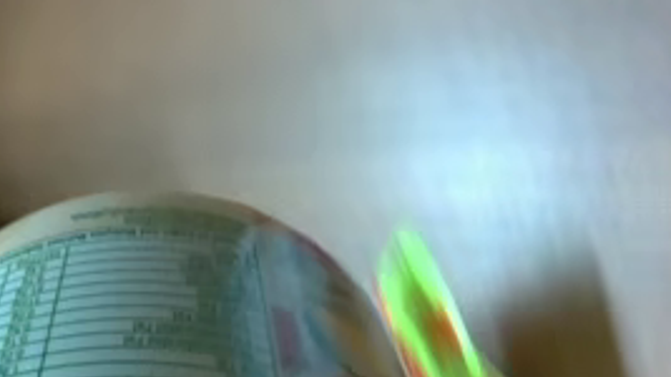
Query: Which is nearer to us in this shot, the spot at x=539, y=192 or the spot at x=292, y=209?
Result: The spot at x=539, y=192.
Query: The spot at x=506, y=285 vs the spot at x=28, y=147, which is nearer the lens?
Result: The spot at x=506, y=285.
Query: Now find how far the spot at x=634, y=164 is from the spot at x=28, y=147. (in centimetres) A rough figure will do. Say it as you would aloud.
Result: Forty-one centimetres.
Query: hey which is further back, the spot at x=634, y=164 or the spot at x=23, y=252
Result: The spot at x=634, y=164.
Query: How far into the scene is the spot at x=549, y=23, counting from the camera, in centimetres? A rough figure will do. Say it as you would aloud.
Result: Thirty-one centimetres.
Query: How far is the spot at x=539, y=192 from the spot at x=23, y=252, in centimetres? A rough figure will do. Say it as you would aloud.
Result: Twenty-three centimetres.
